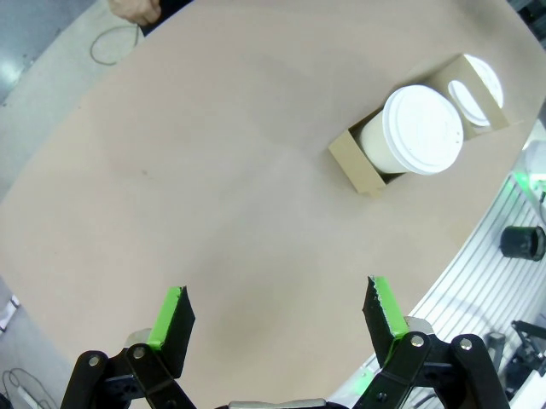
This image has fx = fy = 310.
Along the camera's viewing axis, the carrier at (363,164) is 36.6 centimeters out.
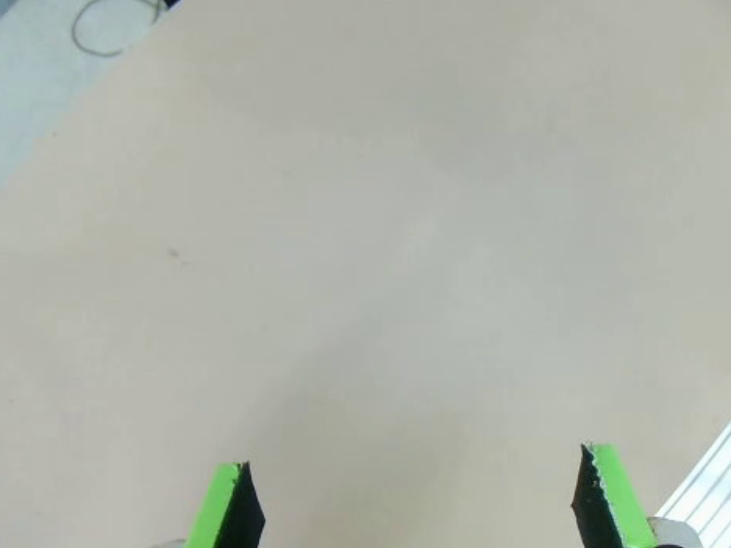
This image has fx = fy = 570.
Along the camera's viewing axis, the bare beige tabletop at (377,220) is 43.1 centimeters out.
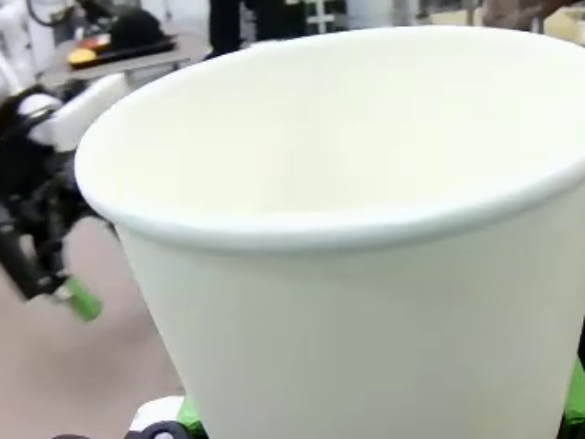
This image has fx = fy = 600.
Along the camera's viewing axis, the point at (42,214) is 44.5 centimeters out.
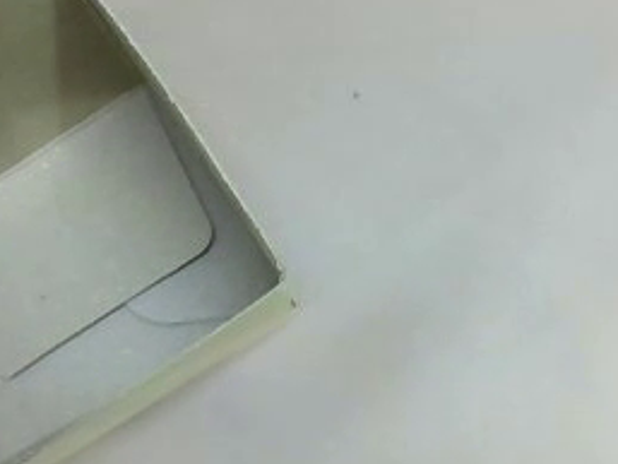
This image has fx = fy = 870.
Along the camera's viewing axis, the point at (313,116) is 25.2 centimeters out.
